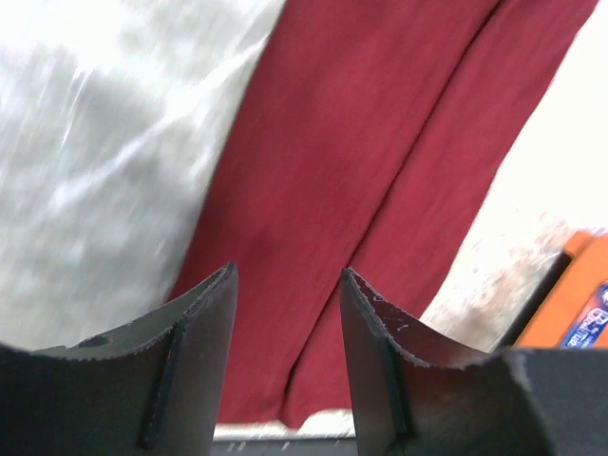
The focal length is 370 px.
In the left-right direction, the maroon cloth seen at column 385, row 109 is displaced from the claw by 5.2 centimetres to the right.
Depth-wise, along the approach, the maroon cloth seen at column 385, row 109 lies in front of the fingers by 10.9 centimetres.
